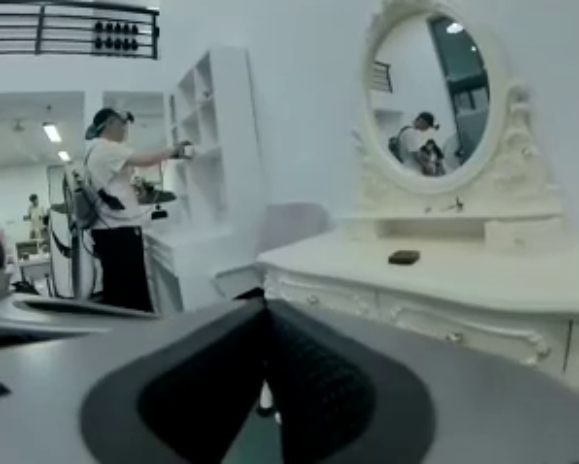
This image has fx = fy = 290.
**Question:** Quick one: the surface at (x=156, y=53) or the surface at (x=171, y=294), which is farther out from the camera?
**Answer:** the surface at (x=156, y=53)

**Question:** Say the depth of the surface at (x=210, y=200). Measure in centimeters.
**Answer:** approx. 201 centimetres

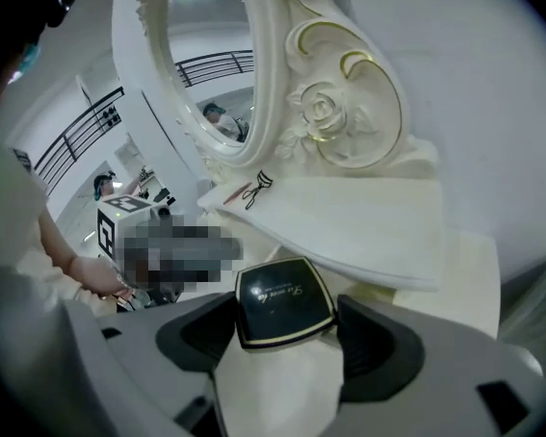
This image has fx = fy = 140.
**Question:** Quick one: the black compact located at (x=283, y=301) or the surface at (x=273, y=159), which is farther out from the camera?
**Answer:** the surface at (x=273, y=159)

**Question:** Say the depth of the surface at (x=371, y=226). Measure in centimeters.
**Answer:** approx. 11 centimetres

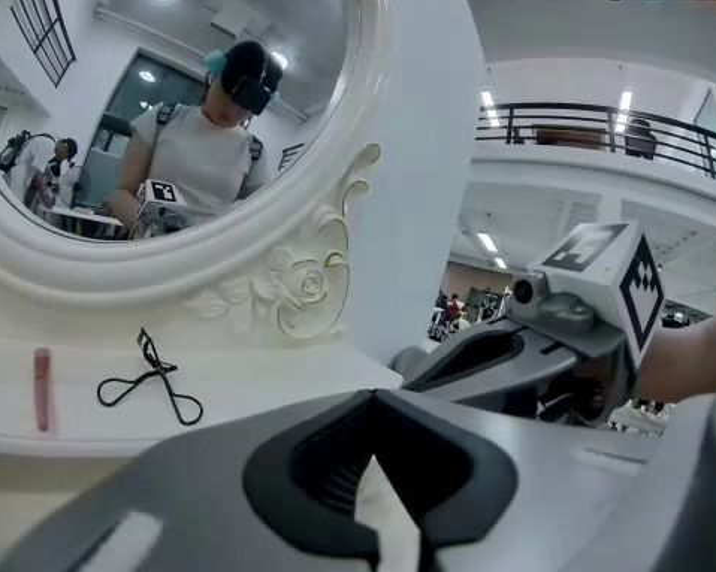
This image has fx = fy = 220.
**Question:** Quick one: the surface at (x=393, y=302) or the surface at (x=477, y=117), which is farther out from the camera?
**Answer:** the surface at (x=477, y=117)

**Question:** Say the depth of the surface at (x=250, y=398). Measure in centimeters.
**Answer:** approx. 19 centimetres

